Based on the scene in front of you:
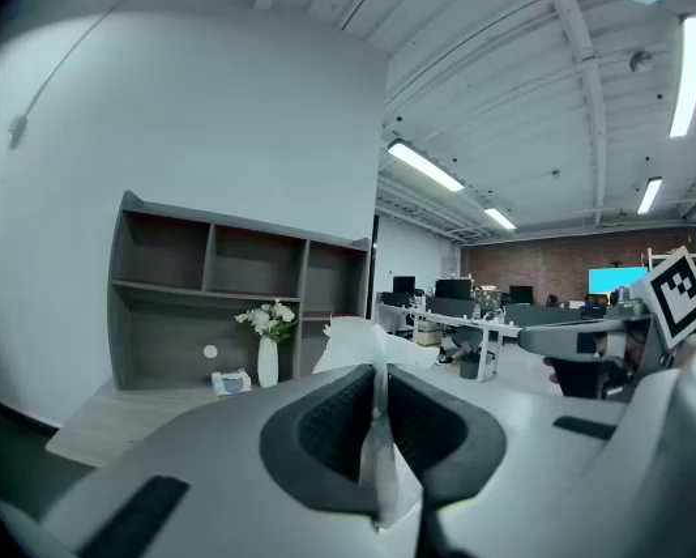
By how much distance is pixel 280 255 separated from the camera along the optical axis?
744 mm

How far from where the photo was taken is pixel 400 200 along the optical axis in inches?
139.58

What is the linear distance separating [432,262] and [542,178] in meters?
3.07

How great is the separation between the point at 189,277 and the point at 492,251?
5.44 metres

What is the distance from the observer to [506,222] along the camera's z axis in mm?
2878

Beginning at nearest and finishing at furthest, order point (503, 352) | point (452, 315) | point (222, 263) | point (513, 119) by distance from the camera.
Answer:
point (222, 263) → point (513, 119) → point (452, 315) → point (503, 352)

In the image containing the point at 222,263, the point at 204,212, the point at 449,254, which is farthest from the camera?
the point at 449,254

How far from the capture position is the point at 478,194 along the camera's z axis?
2.74 meters

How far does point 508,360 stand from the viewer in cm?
245.3

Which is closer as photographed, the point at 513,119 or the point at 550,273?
the point at 513,119

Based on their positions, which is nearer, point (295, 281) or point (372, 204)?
point (295, 281)

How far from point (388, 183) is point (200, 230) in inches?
111.63

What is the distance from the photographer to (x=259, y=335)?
706 millimetres

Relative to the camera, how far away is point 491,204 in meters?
2.93

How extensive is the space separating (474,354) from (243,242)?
2.98 m

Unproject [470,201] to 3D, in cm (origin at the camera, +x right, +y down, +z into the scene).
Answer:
(199.6, -127.6, 272.0)

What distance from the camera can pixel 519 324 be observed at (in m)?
1.62

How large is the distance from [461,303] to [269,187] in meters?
2.44

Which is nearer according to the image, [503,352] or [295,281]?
[295,281]

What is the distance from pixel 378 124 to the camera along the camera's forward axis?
37.38 inches

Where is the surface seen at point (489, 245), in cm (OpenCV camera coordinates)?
(353.5, -84.9, 416.8)

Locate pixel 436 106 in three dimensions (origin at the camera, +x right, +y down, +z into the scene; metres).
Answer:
(0.793, -1.643, 1.366)

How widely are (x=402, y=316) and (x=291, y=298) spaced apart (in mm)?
3365
